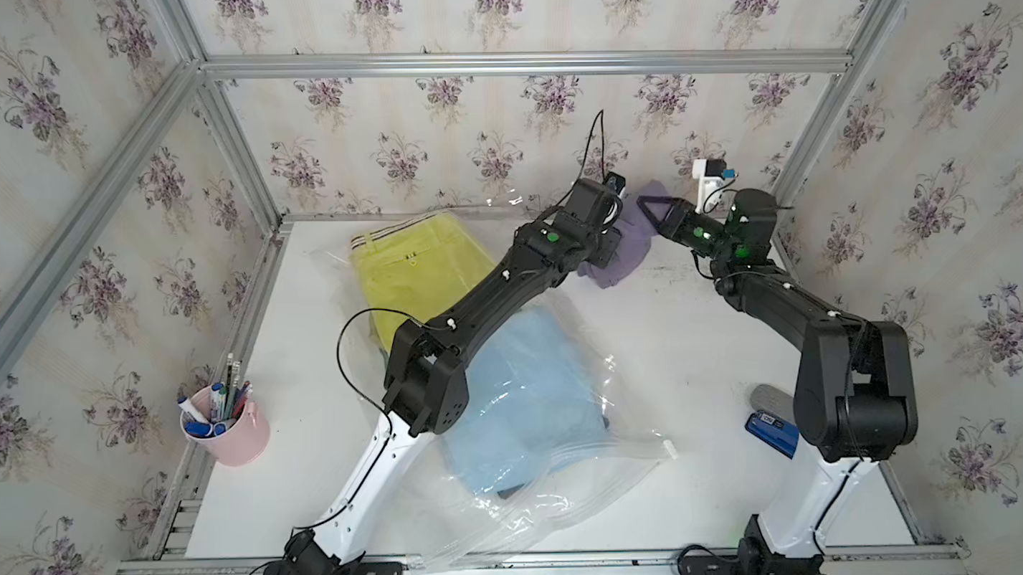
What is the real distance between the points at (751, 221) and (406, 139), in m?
0.711
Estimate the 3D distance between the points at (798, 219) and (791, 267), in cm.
11.2
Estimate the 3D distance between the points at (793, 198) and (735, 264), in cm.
57.7
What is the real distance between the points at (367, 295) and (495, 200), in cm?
37.1
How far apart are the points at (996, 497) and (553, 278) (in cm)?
68.6
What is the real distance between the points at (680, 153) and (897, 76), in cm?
39.4
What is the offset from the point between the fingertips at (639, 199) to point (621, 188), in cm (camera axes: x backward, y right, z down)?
6.6, -4.4, -0.9
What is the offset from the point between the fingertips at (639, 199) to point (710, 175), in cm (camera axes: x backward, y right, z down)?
6.9, 9.8, -3.0
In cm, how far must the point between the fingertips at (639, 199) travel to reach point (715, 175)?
13.0
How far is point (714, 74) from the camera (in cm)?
102.2
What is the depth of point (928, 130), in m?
0.840
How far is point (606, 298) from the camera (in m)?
1.088
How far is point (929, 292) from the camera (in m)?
0.848
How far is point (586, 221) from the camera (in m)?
0.739
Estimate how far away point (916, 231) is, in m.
0.865
